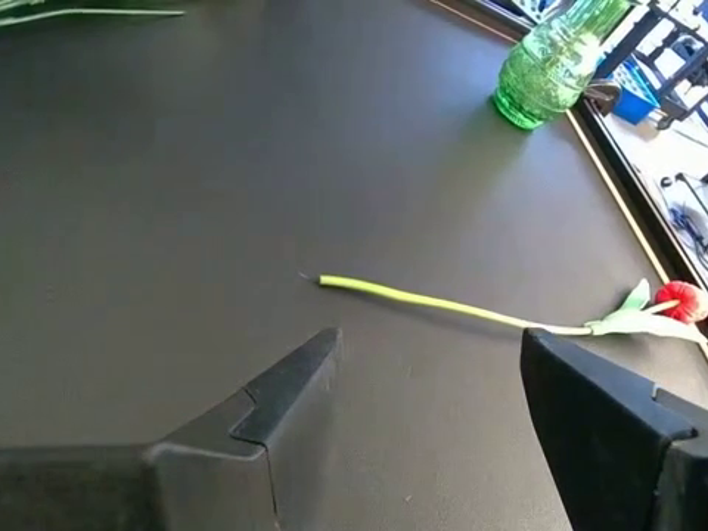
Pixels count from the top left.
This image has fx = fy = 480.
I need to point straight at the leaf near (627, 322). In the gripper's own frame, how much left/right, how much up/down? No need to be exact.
right 14 centimeters / down 9 centimeters
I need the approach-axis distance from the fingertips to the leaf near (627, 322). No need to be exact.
19 centimeters
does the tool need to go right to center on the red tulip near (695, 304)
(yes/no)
yes
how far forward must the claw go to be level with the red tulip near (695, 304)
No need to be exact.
24 centimeters
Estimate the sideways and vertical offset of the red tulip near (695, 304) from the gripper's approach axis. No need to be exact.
right 22 centimeters / down 10 centimeters
